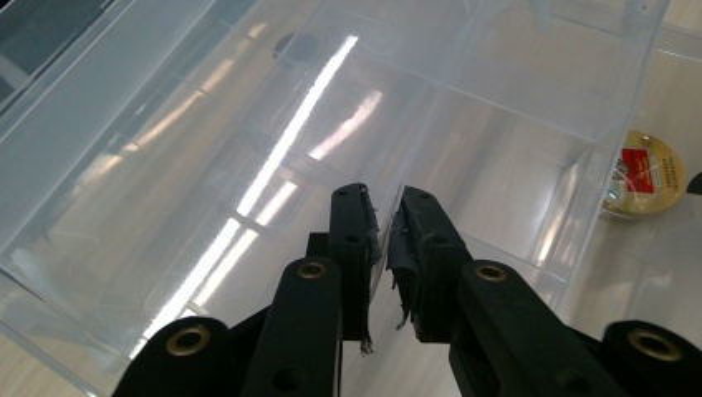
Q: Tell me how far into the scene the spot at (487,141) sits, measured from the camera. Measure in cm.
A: 31.0 cm
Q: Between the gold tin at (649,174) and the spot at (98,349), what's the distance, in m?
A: 0.432 m
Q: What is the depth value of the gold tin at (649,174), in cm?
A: 26.6 cm
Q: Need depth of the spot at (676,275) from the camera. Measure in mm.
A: 264 mm
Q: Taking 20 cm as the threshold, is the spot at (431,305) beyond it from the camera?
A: No
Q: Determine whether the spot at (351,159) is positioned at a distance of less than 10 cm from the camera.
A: No
